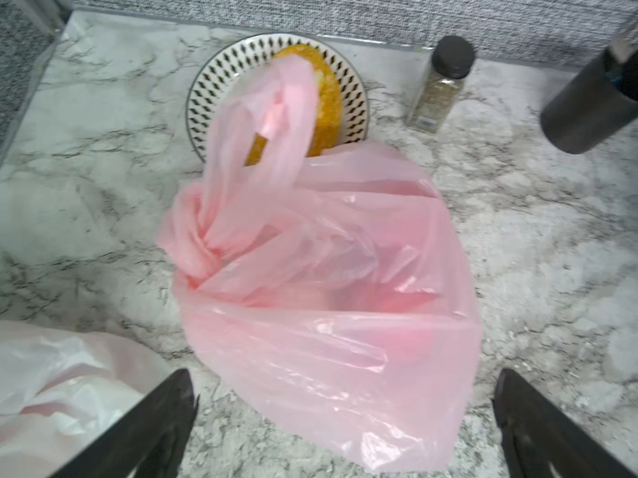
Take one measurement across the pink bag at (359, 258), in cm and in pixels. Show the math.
Physical size ≈ 19.7 cm
Opposite edges: (235, 390), (431, 184)
Size in the image = √((431 − 235)² + (390 − 184)²) = 284 px
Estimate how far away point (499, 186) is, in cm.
37.4
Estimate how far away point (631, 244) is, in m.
0.363
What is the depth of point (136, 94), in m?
0.371
